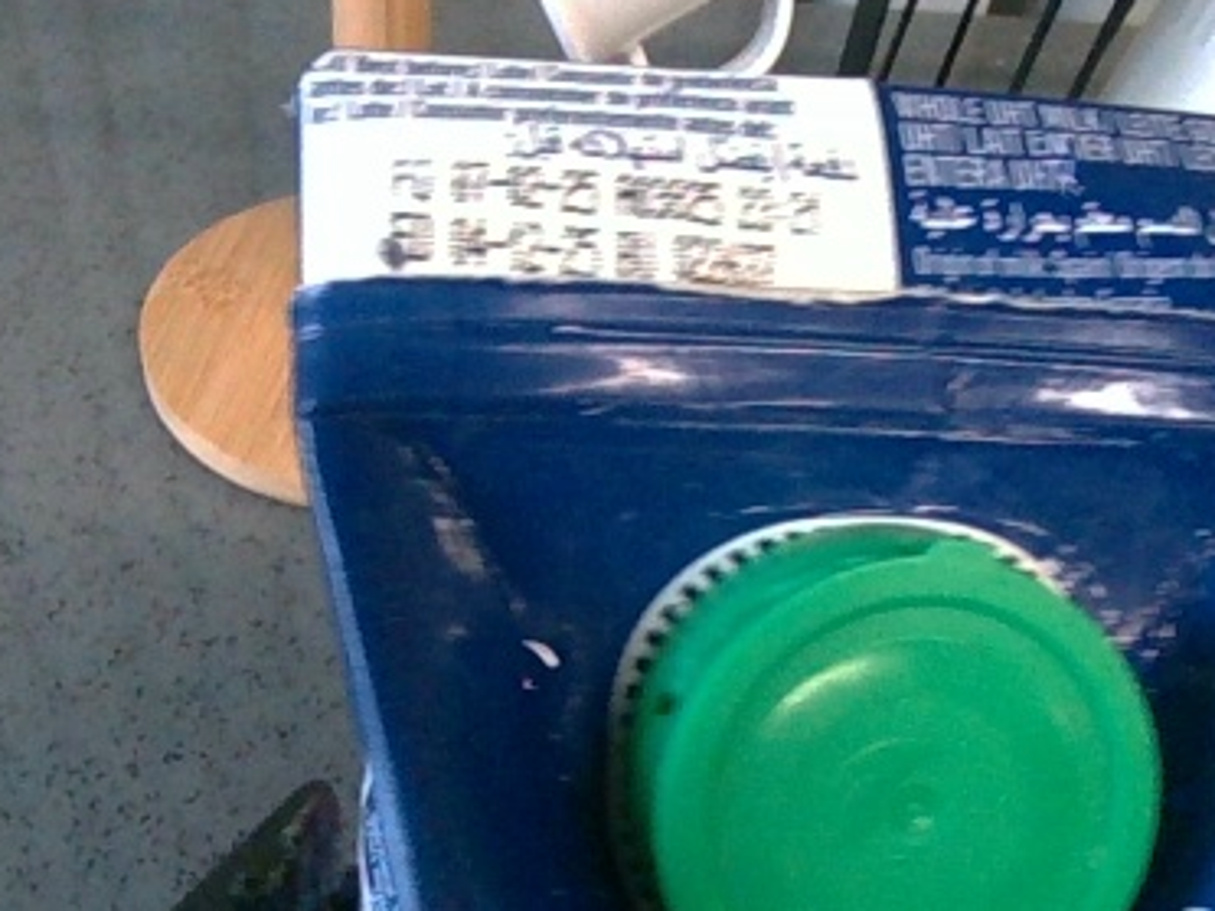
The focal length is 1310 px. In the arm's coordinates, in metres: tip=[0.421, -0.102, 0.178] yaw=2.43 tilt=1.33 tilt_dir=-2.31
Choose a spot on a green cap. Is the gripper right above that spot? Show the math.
Green cap: pixel (883, 817)
Going straight down, the gripper lands at: (718, 800)
Error right in the picture ≈ 0.000 m
Error up in the picture ≈ -0.022 m
Picture right, in the arm's axes = (cos(yaw), sin(yaw)) = (cos(2.43), sin(2.43)) = (-0.757, 0.653)
Picture up, in the arm's axes = (-sin(yaw), cos(yaw)) = (-0.653, -0.757)
Move = error right × picture right + error up × picture up = 0.000 × (-0.757, 0.653) + (-0.022) × (-0.653, -0.757) = (0.014, 0.017) m
Target = tip + move = (0.421, -0.102) + (0.014, 0.017) = (0.435, -0.085) m
Distance to move = √(0.014² + 0.017²) = 0.022 m
Lined up (within 0.02 m)? 0.022 ≥ 0.02, so no
